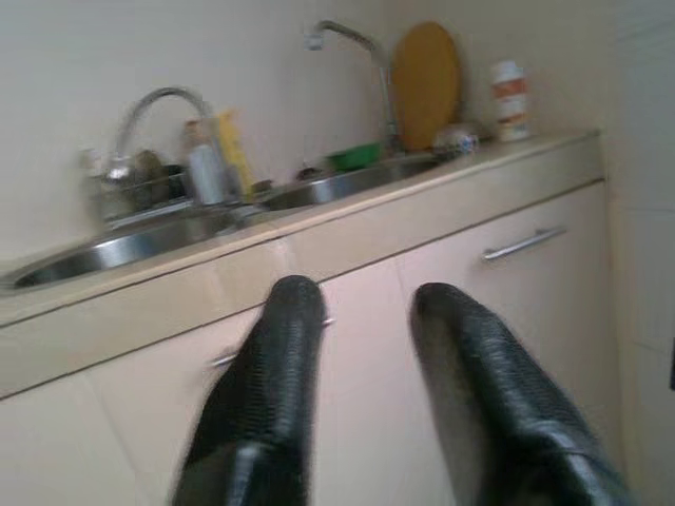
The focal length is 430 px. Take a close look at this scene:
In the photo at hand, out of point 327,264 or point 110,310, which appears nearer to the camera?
point 110,310

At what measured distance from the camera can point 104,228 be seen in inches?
34.62

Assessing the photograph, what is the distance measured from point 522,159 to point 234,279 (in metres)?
0.452

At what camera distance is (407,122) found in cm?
103.0

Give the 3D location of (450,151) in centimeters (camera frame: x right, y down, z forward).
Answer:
(21.4, -20.2, 83.8)

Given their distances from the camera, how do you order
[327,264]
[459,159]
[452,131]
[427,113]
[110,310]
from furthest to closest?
[427,113], [452,131], [459,159], [327,264], [110,310]

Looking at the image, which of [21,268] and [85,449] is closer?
[85,449]

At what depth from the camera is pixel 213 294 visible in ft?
1.627

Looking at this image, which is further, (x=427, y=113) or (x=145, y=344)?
(x=427, y=113)

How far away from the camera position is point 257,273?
0.512 metres

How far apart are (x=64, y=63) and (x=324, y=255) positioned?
0.711 m

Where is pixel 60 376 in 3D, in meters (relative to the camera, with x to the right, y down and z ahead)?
(-0.299, 0.130, 0.455)

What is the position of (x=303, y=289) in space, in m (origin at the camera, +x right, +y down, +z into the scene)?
(-0.008, 0.007, 0.090)

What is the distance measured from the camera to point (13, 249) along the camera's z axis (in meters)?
0.858

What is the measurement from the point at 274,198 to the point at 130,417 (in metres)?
0.509

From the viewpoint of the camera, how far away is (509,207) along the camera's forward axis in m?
0.635

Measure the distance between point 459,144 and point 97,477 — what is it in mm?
773

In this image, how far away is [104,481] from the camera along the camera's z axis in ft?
1.608

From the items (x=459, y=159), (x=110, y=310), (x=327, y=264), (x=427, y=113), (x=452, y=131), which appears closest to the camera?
(x=110, y=310)

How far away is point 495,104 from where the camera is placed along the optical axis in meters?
0.771

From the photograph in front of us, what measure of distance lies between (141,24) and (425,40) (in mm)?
598

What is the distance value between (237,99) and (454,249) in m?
0.632

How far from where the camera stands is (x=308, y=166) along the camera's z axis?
41.57 inches
